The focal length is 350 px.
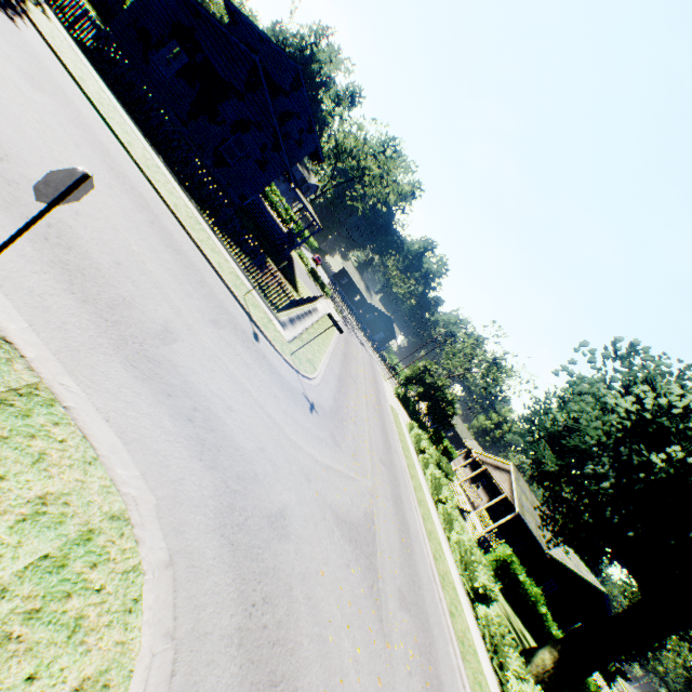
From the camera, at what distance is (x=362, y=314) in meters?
75.1

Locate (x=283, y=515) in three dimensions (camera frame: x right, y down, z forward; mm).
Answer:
(-1296, 3527, 7211)

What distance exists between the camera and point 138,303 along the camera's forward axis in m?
7.28

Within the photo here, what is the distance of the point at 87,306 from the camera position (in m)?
5.89

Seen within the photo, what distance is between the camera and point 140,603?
12.2 feet

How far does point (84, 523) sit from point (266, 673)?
3166 mm

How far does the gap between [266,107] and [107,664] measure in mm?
24133

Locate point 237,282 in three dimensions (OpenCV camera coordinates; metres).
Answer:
(-4.41, -2.57, 14.05)

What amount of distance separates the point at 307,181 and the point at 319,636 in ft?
275

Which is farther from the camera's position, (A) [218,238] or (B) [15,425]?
(A) [218,238]

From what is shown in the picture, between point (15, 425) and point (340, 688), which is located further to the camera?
point (340, 688)

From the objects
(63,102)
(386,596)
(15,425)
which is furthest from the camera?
(63,102)

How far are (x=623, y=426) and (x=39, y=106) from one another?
23647mm

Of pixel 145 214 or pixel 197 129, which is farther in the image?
pixel 197 129

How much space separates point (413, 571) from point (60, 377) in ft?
40.0

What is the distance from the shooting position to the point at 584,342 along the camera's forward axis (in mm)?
18047

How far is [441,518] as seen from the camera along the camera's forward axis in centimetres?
2138

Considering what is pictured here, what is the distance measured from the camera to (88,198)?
26.3 feet

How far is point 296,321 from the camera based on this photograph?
19.7 meters

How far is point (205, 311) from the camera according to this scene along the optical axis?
32.7ft

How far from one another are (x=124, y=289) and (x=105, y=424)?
11.4 ft

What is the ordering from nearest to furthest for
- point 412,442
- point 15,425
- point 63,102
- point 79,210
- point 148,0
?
point 15,425 < point 79,210 < point 63,102 < point 148,0 < point 412,442

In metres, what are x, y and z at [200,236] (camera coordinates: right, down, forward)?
(-5.67, -4.28, 13.49)
